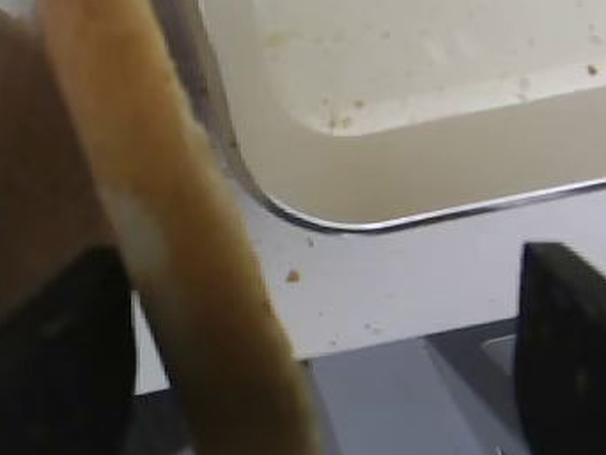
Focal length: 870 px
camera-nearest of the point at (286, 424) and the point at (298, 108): The point at (286, 424).
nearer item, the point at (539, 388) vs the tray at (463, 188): The point at (539, 388).
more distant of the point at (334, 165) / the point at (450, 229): The point at (450, 229).
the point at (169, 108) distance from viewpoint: 0.10 m.
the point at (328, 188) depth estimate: 0.19 m.
